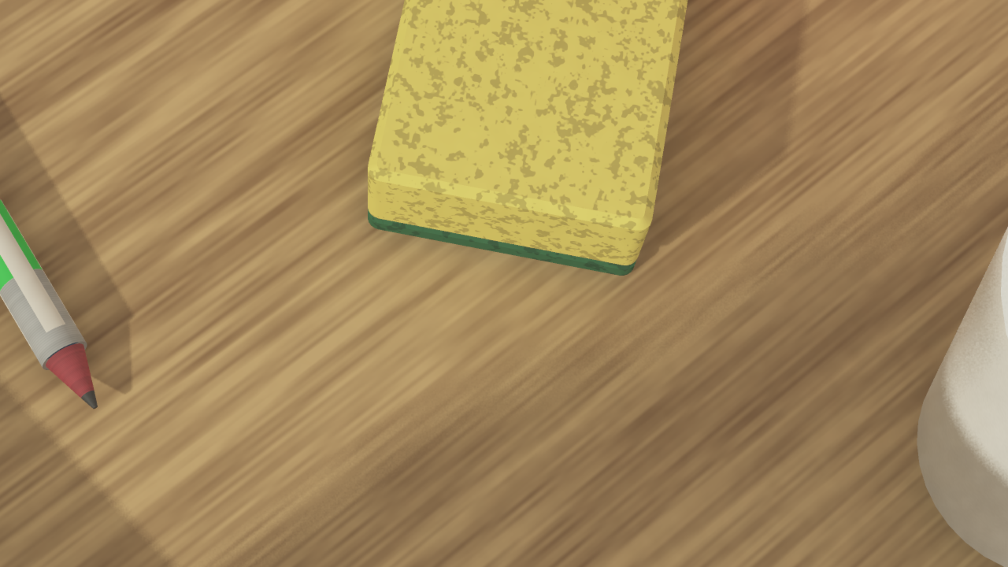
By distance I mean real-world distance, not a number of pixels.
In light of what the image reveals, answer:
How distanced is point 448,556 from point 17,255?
0.386 feet

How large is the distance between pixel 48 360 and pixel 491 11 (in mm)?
126

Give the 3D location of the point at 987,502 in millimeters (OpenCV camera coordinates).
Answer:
(100, 45, 393)

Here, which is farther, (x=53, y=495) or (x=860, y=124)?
(x=860, y=124)

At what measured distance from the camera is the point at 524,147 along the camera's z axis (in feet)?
1.374

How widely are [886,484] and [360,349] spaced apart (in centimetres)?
12.4

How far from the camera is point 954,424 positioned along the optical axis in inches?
15.42

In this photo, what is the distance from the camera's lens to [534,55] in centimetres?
42.7

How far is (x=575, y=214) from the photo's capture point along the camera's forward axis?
416 millimetres

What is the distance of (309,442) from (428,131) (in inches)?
2.94

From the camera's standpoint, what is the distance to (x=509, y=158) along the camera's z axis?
41.8 centimetres

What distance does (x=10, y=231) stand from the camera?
42.8 cm

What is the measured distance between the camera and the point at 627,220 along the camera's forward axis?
415 millimetres

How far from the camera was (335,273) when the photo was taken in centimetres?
44.0

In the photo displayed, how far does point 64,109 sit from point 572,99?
0.400 feet

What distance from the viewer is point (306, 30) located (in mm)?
461

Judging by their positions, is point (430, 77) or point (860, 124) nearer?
point (430, 77)

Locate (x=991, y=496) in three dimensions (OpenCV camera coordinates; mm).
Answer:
(100, 44, 388)

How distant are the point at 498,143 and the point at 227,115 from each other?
0.073 m

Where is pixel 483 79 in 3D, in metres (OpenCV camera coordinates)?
(-0.005, -0.046, 0.424)
